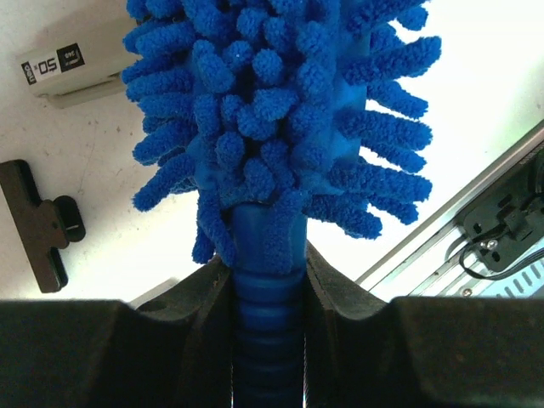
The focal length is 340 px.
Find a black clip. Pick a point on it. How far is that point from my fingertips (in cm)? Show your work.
Where the fingertips would meet: pixel (268, 243), depth ≈ 14.9 cm
Black clip: pixel (48, 224), depth ≈ 23.3 cm
Forward = object depth − fingertip depth = 23.3 − 14.9 = 8.4 cm
Right of the fingertips ≈ -15.6 cm
Down from the fingertips ≈ -0.3 cm
Straight-line distance = √(forward² + right² + down²) = √(8.4² + (-15.6)² + (-0.3)²) = 17.7 cm
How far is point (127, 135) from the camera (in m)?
0.249
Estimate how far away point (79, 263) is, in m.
0.257
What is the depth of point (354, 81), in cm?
9.2
